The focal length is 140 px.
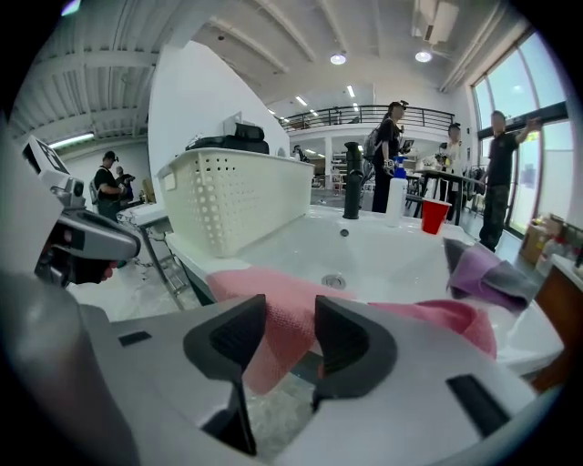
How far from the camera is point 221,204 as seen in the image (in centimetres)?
15.9

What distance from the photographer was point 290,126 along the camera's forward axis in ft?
18.616

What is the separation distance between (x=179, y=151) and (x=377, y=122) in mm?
6310

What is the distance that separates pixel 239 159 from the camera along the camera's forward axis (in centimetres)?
16.0

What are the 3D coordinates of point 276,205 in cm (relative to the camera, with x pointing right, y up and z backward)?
(-3.1, 5.0, -26.6)

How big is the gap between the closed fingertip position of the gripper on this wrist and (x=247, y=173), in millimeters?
162

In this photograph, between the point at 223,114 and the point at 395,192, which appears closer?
the point at 395,192

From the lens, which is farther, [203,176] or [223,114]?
[223,114]

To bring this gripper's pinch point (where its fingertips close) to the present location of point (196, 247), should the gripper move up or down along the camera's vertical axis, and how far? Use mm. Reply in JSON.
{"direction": "up", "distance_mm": 23}

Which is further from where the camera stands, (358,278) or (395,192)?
(358,278)

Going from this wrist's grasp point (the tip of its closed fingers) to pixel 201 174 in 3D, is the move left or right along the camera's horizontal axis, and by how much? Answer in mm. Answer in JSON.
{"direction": "left", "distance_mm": 94}

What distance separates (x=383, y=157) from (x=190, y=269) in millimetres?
1920

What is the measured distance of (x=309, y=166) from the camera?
13.78 inches

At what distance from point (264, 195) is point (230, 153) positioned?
91mm

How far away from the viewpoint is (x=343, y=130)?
4518 mm

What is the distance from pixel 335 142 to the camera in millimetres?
5300

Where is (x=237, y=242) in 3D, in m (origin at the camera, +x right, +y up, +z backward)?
(-0.083, -0.018, -0.198)

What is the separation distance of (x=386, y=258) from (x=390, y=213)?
0.110 m

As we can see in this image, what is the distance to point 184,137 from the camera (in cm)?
156.5

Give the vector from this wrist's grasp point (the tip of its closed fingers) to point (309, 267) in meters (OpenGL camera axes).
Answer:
(0.053, -0.045, -0.251)

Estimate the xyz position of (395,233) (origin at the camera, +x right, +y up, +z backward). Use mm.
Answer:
(240, -7, -273)

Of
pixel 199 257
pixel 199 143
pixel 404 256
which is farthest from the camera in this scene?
pixel 199 143

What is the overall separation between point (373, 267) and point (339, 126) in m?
6.154

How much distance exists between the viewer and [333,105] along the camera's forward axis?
4.586 meters

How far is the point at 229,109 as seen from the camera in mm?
2132

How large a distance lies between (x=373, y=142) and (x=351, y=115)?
5070mm

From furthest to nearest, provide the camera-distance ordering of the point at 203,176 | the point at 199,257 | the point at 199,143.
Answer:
the point at 199,143
the point at 199,257
the point at 203,176
